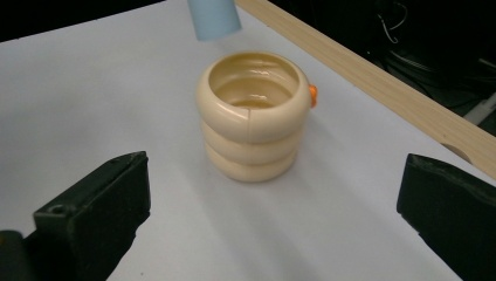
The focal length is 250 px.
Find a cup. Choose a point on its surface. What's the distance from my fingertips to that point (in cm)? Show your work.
Where the fingertips would meet: at (267, 160), depth ≈ 11.2 cm
Cup: at (253, 115), depth ≈ 19.3 cm
Forward = object depth − fingertip depth = 19.3 − 11.2 = 8.1 cm
Right of the fingertips ≈ -0.4 cm
Down from the fingertips ≈ -2.8 cm
Straight-line distance = √(forward² + right² + down²) = √(8.1² + (-0.4)² + (-2.8)²) = 8.6 cm
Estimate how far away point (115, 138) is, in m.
0.301
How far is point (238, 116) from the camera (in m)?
0.194
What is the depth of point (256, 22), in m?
0.475
